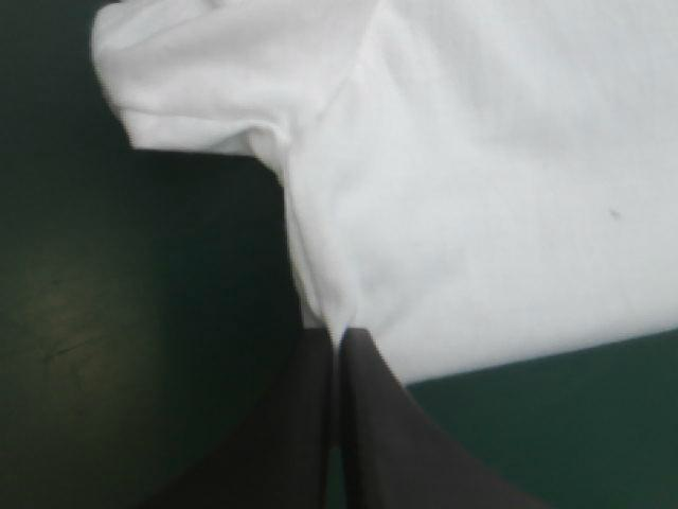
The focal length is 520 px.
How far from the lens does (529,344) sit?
0.511ft

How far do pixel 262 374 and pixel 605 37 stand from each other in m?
0.148

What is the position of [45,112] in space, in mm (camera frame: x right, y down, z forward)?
(-80, -32, 146)

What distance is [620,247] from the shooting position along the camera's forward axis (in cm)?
16.3

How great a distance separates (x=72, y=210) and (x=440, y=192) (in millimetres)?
105

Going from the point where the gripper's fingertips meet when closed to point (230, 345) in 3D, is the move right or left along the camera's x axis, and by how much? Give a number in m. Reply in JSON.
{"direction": "left", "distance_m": 0.032}

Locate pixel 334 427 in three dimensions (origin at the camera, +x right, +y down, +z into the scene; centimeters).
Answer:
(0.0, 4.3, 11.2)

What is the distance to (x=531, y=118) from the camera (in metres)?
0.159

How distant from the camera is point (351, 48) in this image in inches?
5.82

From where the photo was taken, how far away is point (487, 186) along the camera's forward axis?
0.158 metres

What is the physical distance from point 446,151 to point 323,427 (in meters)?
0.095

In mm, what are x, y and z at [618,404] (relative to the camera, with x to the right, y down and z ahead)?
(90, 56, 168)

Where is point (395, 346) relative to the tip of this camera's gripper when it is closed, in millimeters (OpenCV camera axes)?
(15, 1, 24)

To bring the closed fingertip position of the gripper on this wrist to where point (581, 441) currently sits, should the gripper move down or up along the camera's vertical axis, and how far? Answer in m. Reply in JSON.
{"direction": "down", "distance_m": 0.036}

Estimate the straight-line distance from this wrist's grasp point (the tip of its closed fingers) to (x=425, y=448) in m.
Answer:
0.049

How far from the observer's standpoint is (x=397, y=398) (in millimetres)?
86

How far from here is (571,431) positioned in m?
0.167

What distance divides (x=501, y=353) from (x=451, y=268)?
3.0cm

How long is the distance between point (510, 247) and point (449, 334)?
0.032 m

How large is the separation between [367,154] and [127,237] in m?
0.072

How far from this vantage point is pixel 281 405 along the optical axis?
84mm

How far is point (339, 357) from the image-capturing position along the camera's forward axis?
10.5 cm
